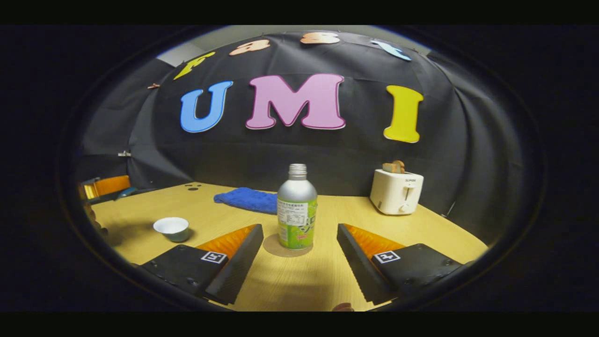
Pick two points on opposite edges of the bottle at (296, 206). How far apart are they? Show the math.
Physical size ≈ 6.7 cm
Opposite edges: (277, 206), (316, 206)
Size in pixels = 316 - 277 = 39 px
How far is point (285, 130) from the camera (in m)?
0.569
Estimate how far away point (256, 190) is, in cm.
66.6
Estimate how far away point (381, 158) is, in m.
0.567
